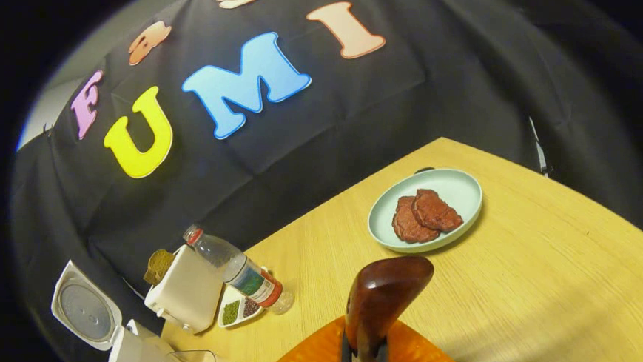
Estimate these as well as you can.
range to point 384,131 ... 712 millimetres
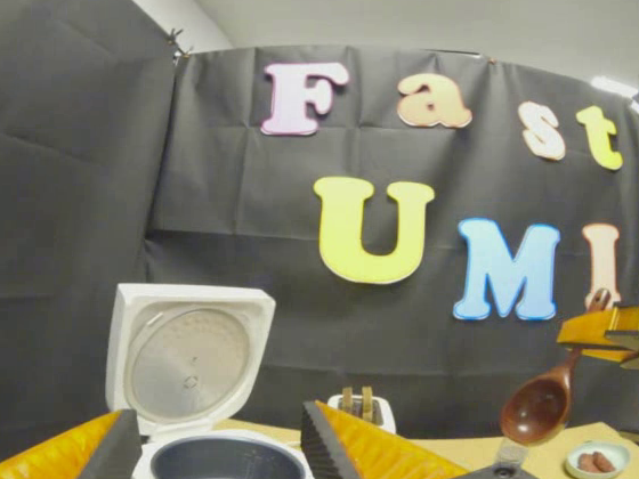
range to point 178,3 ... 2244 millimetres
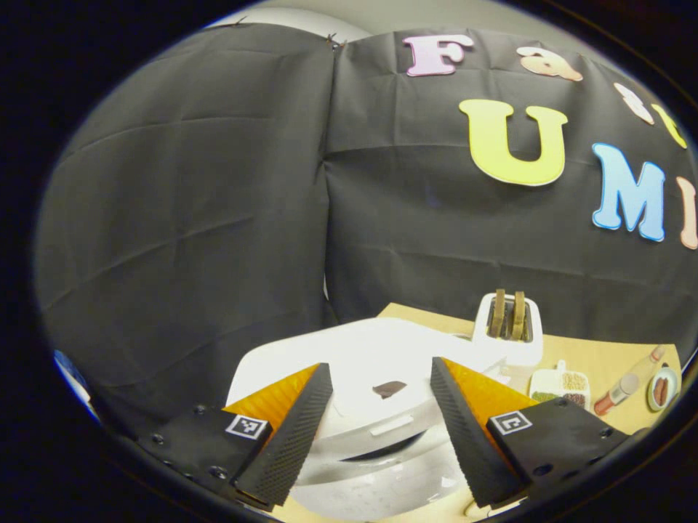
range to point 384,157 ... 743 millimetres
